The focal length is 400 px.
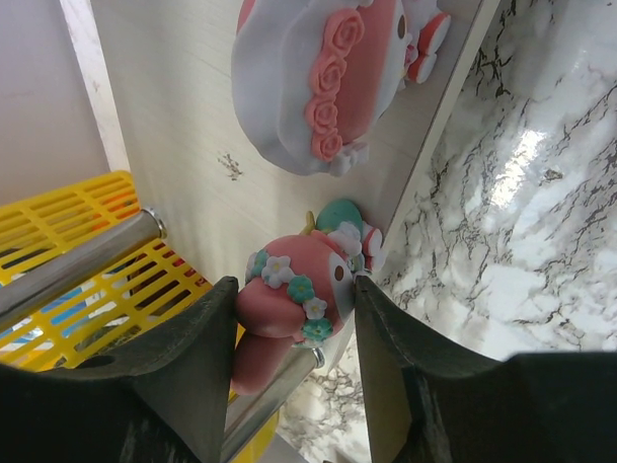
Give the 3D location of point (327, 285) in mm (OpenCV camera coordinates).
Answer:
(6, 18, 134)

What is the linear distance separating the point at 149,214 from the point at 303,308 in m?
0.219

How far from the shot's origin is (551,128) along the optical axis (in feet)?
0.529

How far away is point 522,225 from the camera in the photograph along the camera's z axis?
7.54 inches

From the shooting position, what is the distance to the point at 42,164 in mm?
435

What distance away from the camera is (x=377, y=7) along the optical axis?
0.244ft

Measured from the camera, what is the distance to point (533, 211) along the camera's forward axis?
0.184 m

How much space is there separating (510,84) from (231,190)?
0.144 m

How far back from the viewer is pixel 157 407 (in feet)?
0.224

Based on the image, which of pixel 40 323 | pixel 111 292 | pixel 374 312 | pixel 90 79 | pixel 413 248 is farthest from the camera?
pixel 90 79

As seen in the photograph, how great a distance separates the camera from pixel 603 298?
0.604ft

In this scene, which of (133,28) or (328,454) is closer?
(133,28)

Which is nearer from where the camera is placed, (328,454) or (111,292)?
(111,292)

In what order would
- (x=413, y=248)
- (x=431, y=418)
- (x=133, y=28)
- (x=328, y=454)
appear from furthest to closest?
1. (x=328, y=454)
2. (x=413, y=248)
3. (x=133, y=28)
4. (x=431, y=418)

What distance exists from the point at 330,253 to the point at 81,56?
393 millimetres

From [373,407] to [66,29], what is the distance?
0.453 meters

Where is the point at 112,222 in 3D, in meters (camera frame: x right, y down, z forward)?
(-0.186, -0.009, 0.379)

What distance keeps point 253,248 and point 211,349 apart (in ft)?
0.452

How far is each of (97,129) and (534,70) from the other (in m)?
0.456

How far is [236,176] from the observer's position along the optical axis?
0.210 m

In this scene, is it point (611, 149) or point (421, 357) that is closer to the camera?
point (421, 357)

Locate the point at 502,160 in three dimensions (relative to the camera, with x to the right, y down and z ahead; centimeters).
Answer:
(8.9, -3.3, 18.2)

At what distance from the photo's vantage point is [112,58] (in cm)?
22.7
